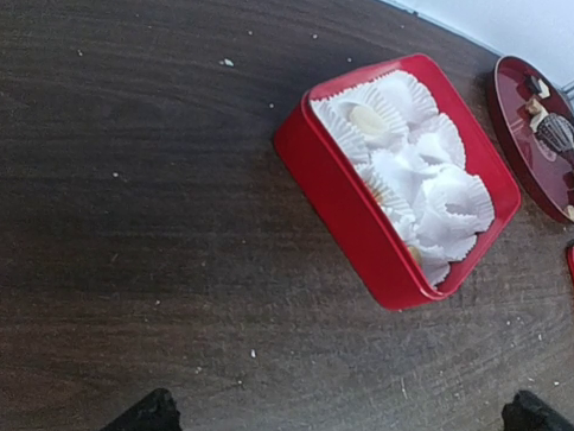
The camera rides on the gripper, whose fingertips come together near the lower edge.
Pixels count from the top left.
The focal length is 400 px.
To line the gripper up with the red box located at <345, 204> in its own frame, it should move 0.002 m right and 0.028 m down.
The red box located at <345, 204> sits 0.204 m from the gripper's fingertips.
